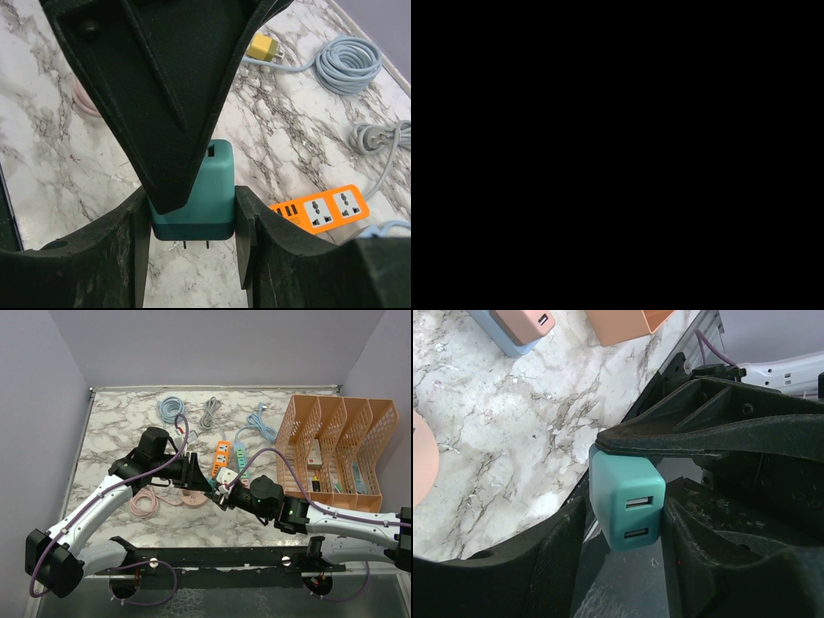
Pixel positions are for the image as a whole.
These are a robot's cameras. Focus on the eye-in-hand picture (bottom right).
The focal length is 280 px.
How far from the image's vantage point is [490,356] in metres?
0.300

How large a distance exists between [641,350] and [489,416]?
11.51 inches

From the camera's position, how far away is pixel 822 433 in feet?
0.367

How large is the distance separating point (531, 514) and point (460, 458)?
105 millimetres

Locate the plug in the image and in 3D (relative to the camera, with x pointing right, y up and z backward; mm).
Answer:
[627, 496], at (4, -14, -118)

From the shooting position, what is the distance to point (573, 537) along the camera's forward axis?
116 mm

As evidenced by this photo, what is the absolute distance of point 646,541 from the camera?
134 mm

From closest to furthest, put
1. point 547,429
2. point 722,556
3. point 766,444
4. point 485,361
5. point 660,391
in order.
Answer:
point 722,556
point 766,444
point 485,361
point 547,429
point 660,391

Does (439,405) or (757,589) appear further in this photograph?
(439,405)

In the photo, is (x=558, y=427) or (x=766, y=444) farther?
(x=558, y=427)

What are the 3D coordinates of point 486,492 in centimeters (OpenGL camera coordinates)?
(-14.1, -3.0, -30.4)

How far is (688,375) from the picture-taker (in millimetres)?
510

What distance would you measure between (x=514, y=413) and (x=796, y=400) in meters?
0.283

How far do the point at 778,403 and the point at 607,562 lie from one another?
37.8cm

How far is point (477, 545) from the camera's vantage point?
302 millimetres

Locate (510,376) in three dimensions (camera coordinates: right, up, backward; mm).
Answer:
(-119, 97, -317)

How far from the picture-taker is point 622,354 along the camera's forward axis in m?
0.445

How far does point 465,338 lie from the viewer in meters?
0.282
